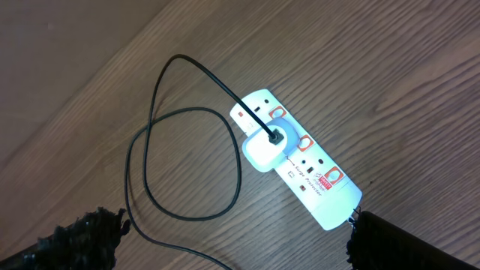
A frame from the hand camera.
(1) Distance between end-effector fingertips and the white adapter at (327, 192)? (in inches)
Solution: 9.2
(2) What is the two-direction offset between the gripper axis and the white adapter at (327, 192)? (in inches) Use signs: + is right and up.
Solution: 4.3, -4.7
